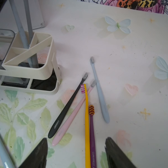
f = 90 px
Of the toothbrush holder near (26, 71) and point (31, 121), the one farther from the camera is point (31, 121).
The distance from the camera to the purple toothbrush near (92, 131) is 0.22 metres.
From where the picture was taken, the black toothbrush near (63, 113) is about 0.23 metres away.
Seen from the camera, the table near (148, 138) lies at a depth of 0.23 metres.
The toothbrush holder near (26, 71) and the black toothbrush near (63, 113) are 0.13 metres apart.
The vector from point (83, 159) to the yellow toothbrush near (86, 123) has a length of 0.07 metres.
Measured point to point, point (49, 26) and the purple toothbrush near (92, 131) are 0.37 metres apart.
